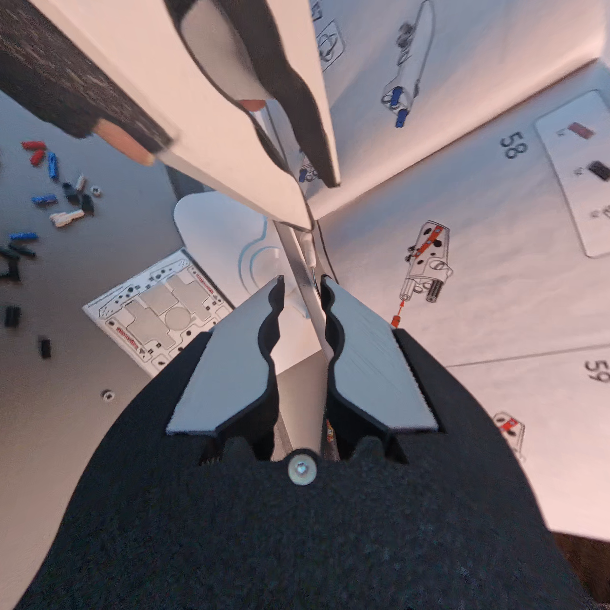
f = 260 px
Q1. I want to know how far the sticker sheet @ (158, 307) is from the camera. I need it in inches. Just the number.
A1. 9.9

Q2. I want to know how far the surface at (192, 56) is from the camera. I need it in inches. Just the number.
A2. 2.5

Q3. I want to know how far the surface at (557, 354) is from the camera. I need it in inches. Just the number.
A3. 4.2

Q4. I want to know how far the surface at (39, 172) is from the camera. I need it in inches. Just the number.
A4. 9.0

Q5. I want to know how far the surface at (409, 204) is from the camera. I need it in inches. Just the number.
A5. 4.8

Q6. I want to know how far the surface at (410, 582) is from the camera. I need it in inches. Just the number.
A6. 1.5

